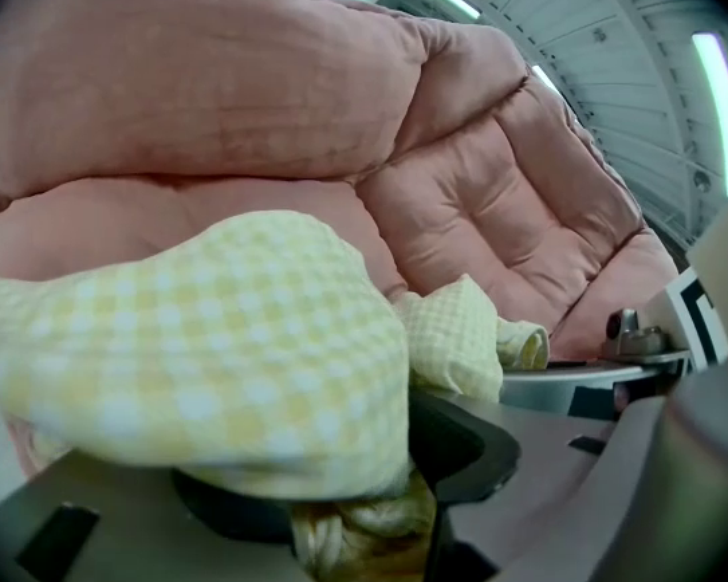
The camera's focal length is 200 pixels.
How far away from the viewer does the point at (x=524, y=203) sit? Roughly 246 mm
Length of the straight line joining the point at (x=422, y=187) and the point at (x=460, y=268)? Roughly 114 mm
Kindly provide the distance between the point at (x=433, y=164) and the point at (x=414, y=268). Roughly 142 mm
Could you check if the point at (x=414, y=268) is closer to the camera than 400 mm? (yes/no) Yes
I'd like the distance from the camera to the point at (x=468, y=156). Roughly 236 mm
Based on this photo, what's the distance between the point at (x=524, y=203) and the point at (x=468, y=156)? Roughly 110 mm
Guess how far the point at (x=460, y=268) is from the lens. Roughly 248 mm
